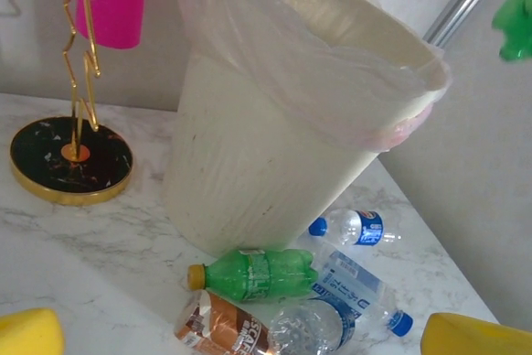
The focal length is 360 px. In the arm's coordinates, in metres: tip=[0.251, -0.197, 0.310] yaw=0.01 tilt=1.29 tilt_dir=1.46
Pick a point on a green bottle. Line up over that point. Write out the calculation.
Green bottle: pixel (246, 274)
Going straight down, the gripper lands: below the image
Offset right in the image ≈ 0.102 m
Offset up in the image ≈ 0.193 m
Image right, in the arm's axes = (cos(yaw), sin(yaw)) = (cos(0.01), sin(0.01)) = (1.000, 0.010)
Image up, in the arm's axes = (-sin(yaw), cos(yaw)) = (-0.010, 1.000)
Move = offset right · image right + offset up · image up = 0.102 · (1.000, 0.010) + 0.193 · (-0.010, 1.000) = (0.100, 0.194) m
New position = tip + move = (0.251, -0.197) + (0.100, 0.194) = (0.351, -0.003) m
Distance to move = √(0.100² + 0.194²) = 0.218 m
Lined up already (within 0.02 m)? 0.218 ≥ 0.02, so no
